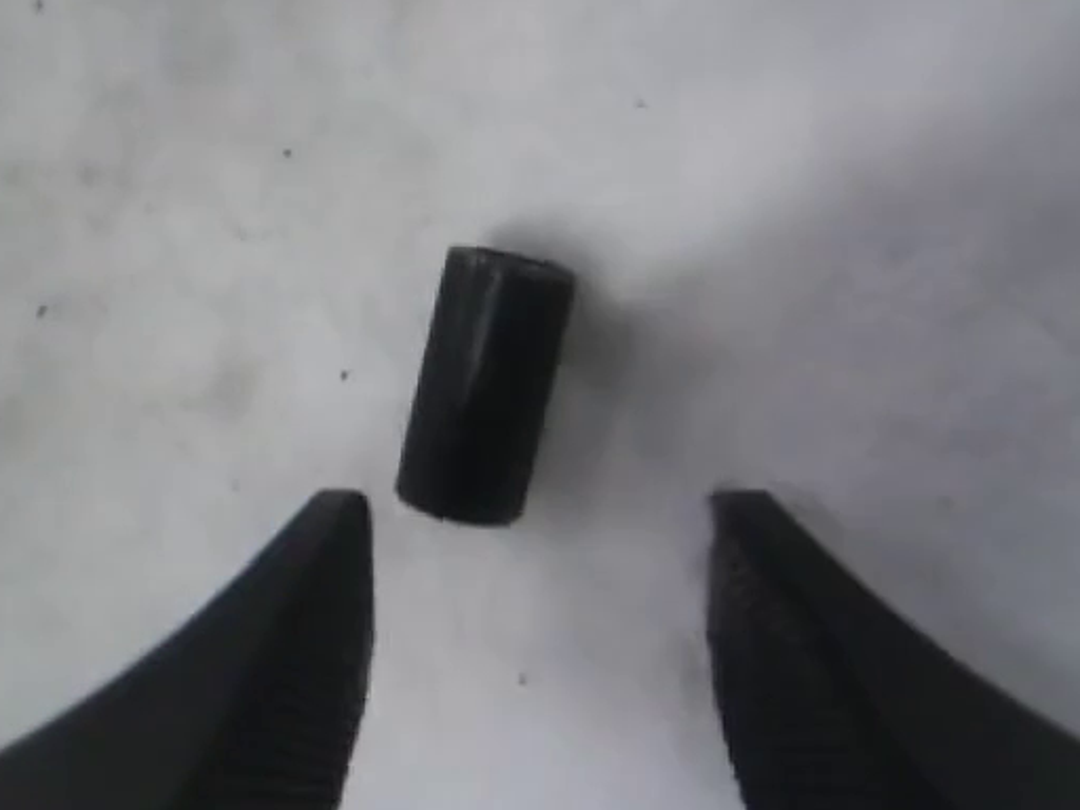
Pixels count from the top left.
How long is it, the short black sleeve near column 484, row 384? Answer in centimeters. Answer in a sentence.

From one end to the other, the short black sleeve near column 484, row 384 is roughly 3.4 centimetres.

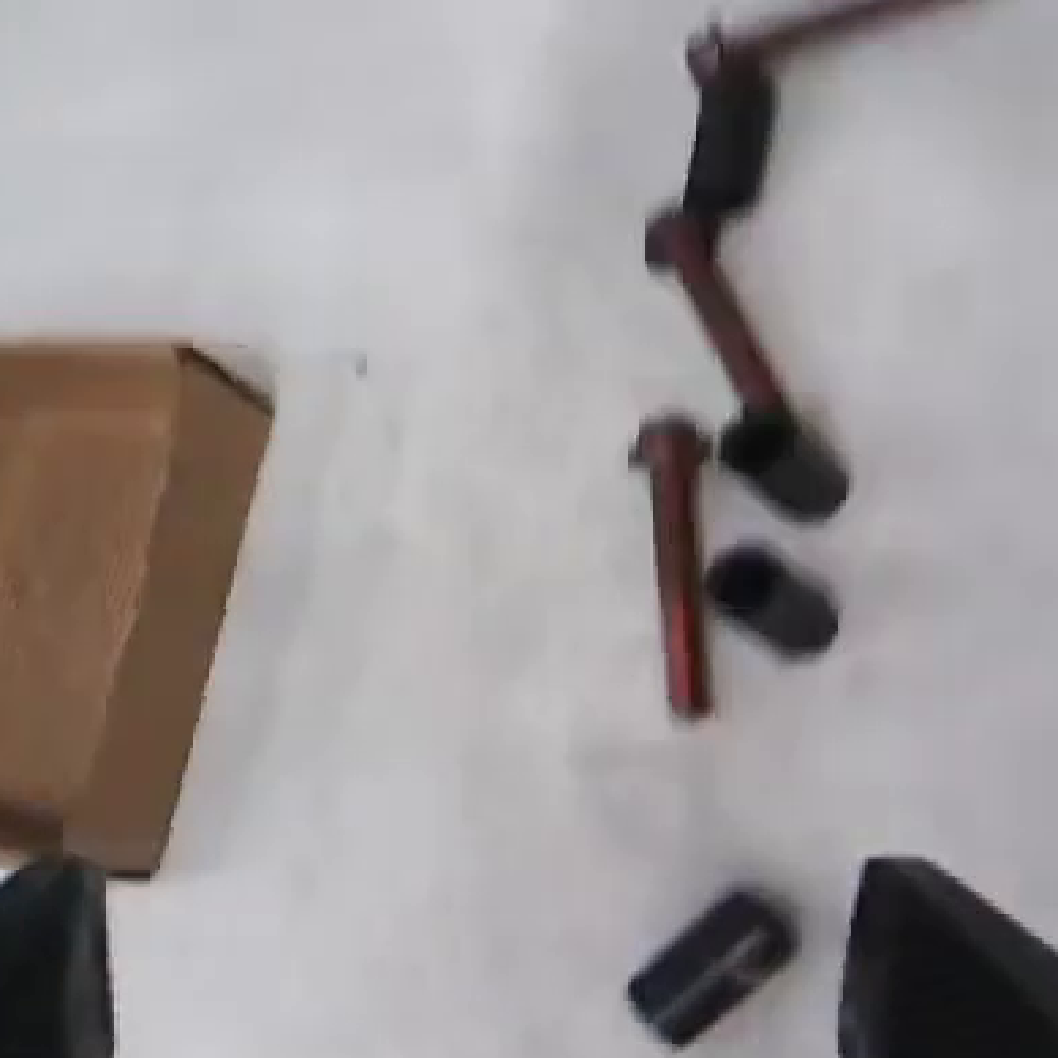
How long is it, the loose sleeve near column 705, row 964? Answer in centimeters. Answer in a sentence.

From one end to the other, the loose sleeve near column 705, row 964 is roughly 3.8 centimetres.

